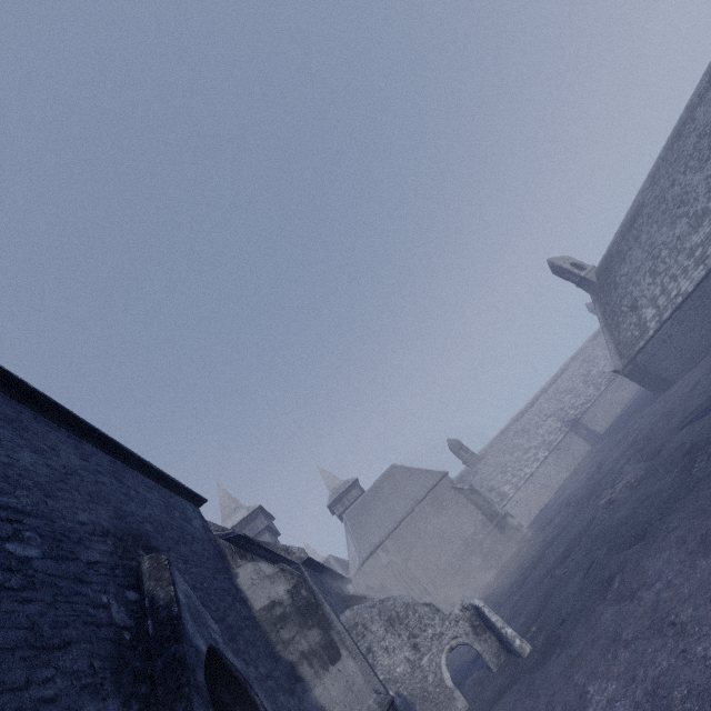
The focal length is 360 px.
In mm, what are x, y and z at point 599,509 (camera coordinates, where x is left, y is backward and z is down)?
(-11071, -16141, 6986)

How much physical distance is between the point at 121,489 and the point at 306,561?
11.3 metres

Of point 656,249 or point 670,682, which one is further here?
point 656,249

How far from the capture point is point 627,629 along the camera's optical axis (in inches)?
276

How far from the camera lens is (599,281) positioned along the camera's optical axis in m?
29.9

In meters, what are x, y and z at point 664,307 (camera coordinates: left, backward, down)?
(-19.35, -22.23, -3.02)

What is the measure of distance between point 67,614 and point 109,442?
326cm

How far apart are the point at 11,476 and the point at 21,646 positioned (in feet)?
5.37

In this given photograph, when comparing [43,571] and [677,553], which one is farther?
[677,553]

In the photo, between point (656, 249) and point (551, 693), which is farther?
point (656, 249)

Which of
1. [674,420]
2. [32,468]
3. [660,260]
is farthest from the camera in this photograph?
[660,260]

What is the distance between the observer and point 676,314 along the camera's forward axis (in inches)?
856

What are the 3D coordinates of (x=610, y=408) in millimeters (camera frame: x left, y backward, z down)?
(-31355, -43719, 6490)

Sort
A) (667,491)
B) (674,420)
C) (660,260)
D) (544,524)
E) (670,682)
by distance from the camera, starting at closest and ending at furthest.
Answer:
(670,682)
(667,491)
(674,420)
(660,260)
(544,524)

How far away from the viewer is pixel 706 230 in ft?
63.0

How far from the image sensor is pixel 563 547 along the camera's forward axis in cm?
1662

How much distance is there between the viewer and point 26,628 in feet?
7.98

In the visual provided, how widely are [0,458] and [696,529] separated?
1176cm

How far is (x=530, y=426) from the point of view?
156 feet

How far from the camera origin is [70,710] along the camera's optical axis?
2318 mm

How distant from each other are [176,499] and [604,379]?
53.6 metres

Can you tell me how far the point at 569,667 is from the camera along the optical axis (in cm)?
787

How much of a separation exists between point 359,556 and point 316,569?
49.5 ft
